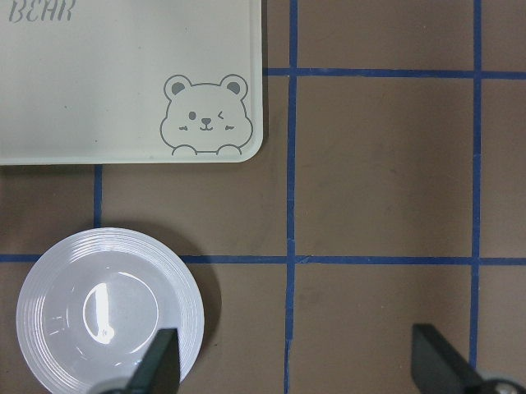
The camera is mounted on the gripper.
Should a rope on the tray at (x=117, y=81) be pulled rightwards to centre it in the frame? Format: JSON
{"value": "yes"}
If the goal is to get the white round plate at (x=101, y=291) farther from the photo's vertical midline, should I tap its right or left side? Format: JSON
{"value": "right"}
